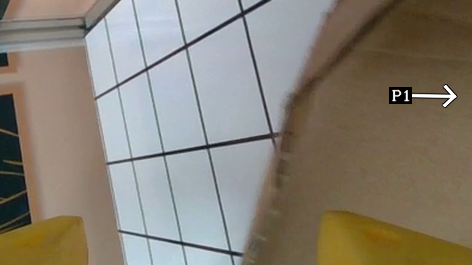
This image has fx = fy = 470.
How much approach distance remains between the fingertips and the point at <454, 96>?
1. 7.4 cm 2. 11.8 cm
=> 2
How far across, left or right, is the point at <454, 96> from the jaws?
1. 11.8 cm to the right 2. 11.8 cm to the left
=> 1
